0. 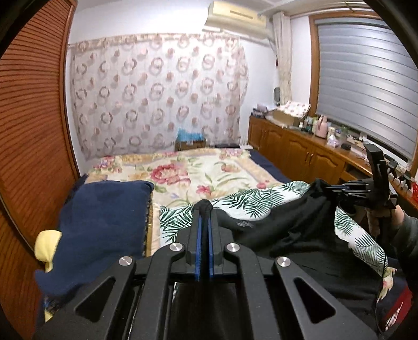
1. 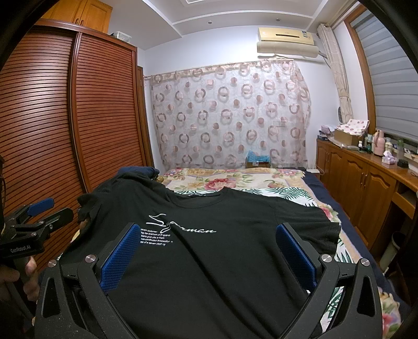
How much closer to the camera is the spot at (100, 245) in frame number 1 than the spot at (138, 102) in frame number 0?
1365mm

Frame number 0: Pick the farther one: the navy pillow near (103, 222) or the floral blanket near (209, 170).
the floral blanket

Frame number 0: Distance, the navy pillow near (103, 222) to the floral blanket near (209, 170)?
about 990mm

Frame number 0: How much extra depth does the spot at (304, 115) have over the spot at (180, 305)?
about 1543mm

